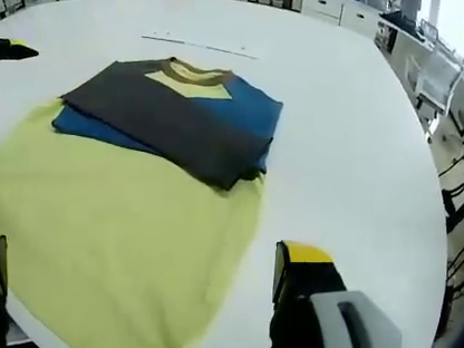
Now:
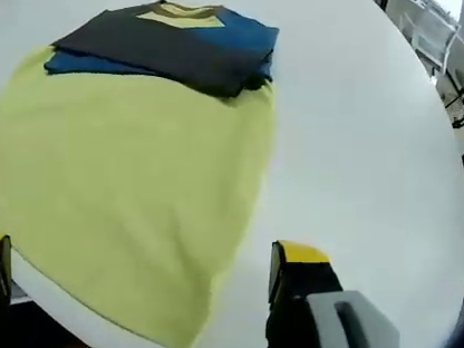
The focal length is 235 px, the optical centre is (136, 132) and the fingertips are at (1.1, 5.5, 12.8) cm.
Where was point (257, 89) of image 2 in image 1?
[251, 180]
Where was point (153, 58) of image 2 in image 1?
[157, 134]
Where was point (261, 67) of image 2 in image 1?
[259, 159]
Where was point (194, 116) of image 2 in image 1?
[188, 206]
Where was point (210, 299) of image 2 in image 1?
out of view
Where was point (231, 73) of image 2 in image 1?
[231, 162]
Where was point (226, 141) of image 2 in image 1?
[213, 234]
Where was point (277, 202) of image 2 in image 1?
[248, 294]
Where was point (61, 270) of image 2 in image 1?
[59, 322]
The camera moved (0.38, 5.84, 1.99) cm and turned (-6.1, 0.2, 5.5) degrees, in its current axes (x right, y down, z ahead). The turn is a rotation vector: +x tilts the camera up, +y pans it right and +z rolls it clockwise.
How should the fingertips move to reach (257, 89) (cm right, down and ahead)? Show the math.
Match in image 1: (251, 180)
Lens distortion: too large to triangulate
Depth by eye ~ 21.2 cm
Right of the camera ~ 12.1 cm
Down from the camera ~ -4.3 cm
From the fingertips = (right, down, depth) - fingertips = (12.1, -4.3, 21.2) - (1.1, 5.5, 12.8) = (11.0, -9.8, 8.4) cm
Is that point where the fingertips would close? no
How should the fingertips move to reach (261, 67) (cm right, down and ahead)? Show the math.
Match in image 1: (259, 159)
Lens distortion: too large to triangulate
Depth by eye ~ 21.3 cm
Right of the camera ~ 12.9 cm
Down from the camera ~ -6.7 cm
From the fingertips = (right, down, depth) - fingertips = (12.9, -6.7, 21.3) - (1.1, 5.5, 12.8) = (11.8, -12.2, 8.5) cm
Is that point where the fingertips would close? no
